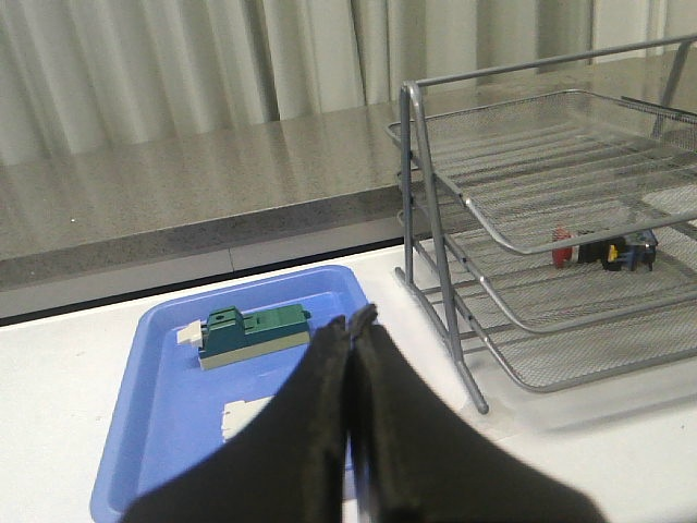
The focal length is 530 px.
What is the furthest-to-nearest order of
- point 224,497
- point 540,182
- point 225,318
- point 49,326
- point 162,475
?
point 49,326 → point 225,318 → point 540,182 → point 162,475 → point 224,497

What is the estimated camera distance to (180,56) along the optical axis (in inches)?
46.35

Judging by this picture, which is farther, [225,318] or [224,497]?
[225,318]

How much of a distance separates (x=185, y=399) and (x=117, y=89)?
887 mm

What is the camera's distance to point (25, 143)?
3.975 ft

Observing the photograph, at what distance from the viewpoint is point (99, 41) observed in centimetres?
114.8

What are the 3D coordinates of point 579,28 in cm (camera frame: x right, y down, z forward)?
(56.0, -50.6, 130.9)

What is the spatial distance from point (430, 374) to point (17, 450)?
1.306 feet

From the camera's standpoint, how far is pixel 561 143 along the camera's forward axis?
2.022 feet

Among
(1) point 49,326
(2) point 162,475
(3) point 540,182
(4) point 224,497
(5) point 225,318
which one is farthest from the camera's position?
(1) point 49,326

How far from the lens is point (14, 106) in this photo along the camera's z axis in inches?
46.33

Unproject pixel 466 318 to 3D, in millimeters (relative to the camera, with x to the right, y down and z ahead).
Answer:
(103, 72, 471)

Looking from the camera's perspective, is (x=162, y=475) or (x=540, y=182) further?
(x=540, y=182)

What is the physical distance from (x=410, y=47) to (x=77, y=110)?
2.521 ft

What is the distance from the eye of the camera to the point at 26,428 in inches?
21.01

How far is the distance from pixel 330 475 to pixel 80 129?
1314 mm

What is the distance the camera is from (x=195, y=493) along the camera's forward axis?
0.202 feet

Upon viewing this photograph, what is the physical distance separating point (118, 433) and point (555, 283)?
1.538 ft

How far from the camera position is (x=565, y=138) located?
0.629 metres

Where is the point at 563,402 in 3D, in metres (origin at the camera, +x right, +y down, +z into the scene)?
(0.185, 0.143, 0.465)

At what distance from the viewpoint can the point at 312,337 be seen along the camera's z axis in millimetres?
598

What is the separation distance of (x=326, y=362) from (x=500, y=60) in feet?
4.562

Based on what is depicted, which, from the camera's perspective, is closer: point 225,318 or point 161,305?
point 225,318
